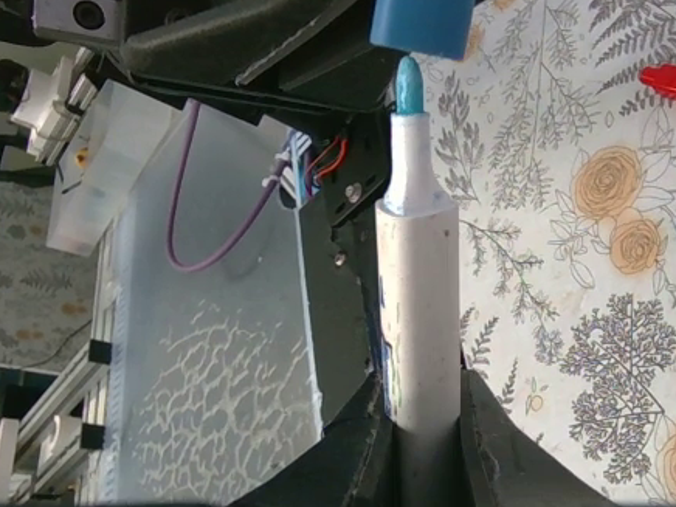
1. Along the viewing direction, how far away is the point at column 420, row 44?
About 0.086 meters
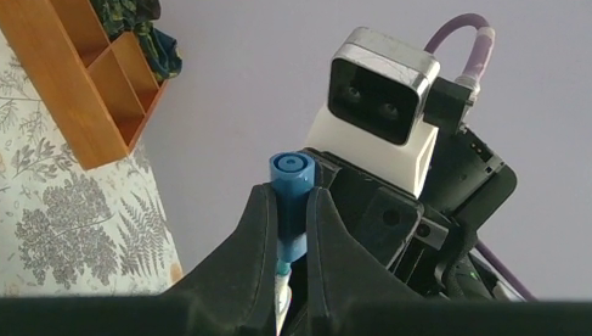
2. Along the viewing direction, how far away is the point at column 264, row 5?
About 0.740 meters
